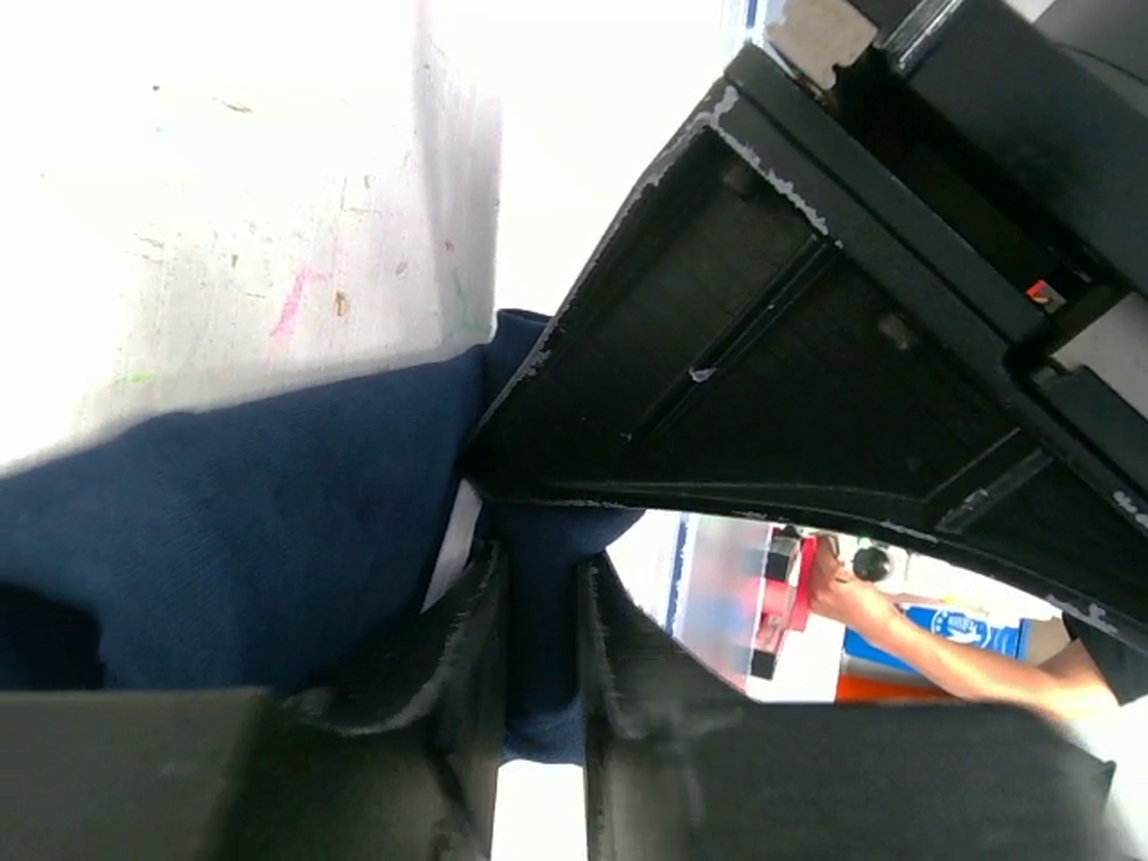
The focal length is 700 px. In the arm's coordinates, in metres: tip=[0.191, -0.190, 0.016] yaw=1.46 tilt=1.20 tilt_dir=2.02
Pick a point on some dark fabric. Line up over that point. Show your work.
Dark fabric: at (221, 547)
Spot straight below the gripper: (485, 538)
Gap right in the image ≈ -0.069 m
Gap up in the image ≈ 0.033 m
Image right, in the arm's axes = (cos(yaw), sin(yaw)) = (cos(1.46), sin(1.46)) = (0.111, 0.994)
Image up, in the arm's axes = (-sin(yaw), cos(yaw)) = (-0.994, 0.111)
Move = gap right · image right + gap up · image up = -0.069 · (0.111, 0.994) + 0.033 · (-0.994, 0.111) = (-0.040, -0.065) m
Target = tip + move = (0.191, -0.190) + (-0.040, -0.065) = (0.151, -0.255) m
Length of the move = √((-0.040)² + (-0.065)²) = 0.076 m
Lined up before moving (within 0.02 m)? 0.076 ≥ 0.02, so no
